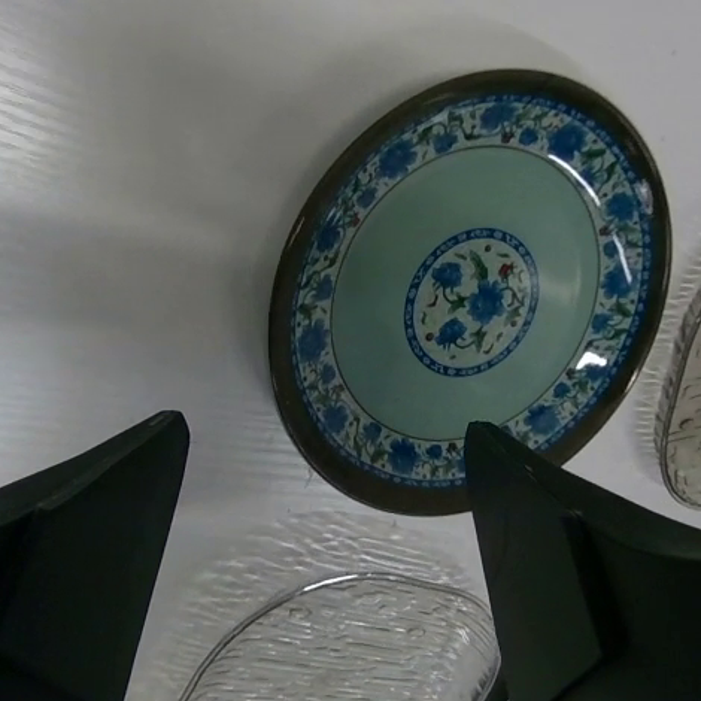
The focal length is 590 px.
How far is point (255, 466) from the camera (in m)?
0.200
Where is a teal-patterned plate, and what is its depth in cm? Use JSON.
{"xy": [473, 272], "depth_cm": 19.8}
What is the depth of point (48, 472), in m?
0.103
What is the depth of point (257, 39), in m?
0.150
